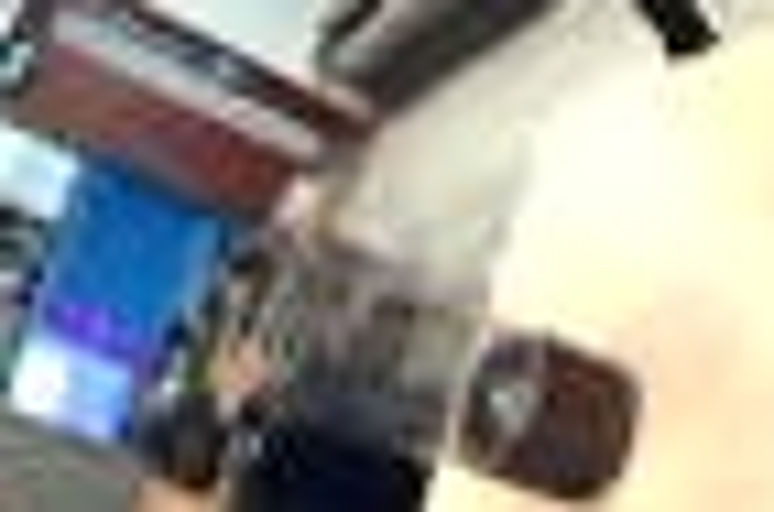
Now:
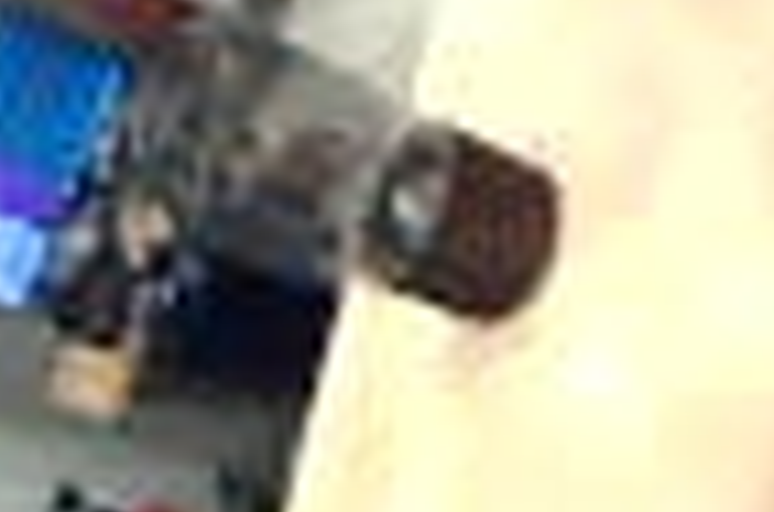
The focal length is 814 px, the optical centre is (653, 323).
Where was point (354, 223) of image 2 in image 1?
[451, 420]
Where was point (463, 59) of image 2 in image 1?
[549, 266]
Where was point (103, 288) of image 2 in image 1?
[194, 436]
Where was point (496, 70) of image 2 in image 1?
[579, 271]
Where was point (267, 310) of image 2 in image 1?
[350, 461]
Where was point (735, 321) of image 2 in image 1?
out of view
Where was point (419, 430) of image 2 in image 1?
out of view
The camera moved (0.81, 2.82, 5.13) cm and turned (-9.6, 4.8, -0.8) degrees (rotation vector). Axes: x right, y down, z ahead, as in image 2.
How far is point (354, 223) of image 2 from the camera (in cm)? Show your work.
Same point in image 1: (451, 420)
Lens distortion: too large to triangulate
Depth by eye: about 44.1 cm
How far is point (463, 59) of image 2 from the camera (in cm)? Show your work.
Same point in image 1: (549, 266)
Lens distortion: too large to triangulate
Depth by eye: about 70.7 cm
